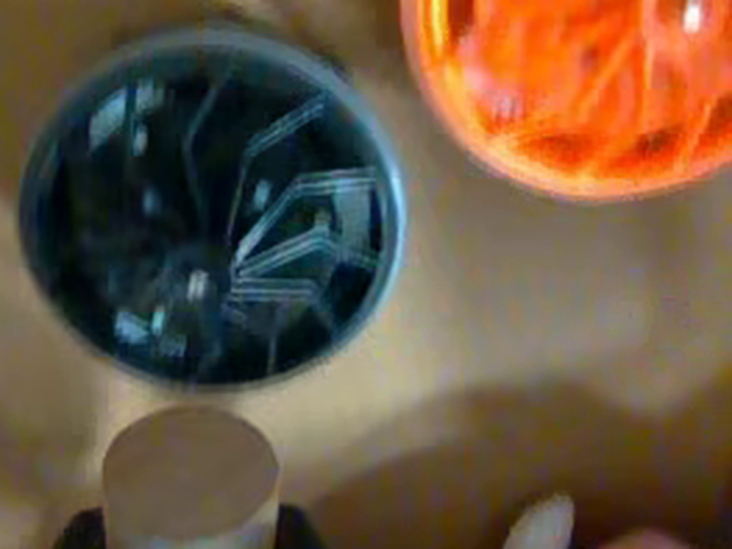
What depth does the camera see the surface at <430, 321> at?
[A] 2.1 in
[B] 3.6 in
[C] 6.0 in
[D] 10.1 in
C
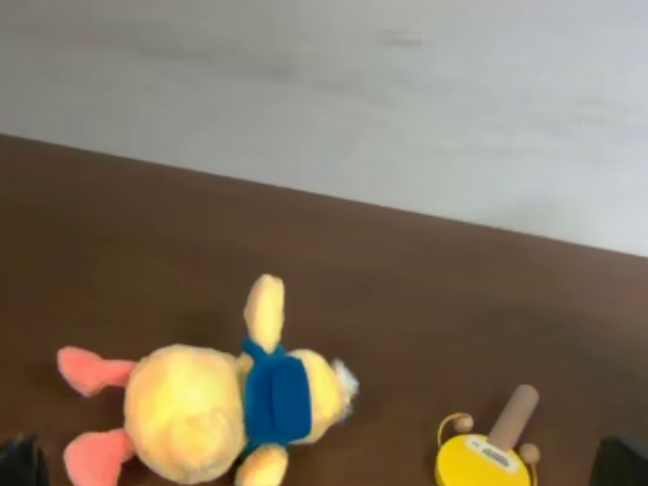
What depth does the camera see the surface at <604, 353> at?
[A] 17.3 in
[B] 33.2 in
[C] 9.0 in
A
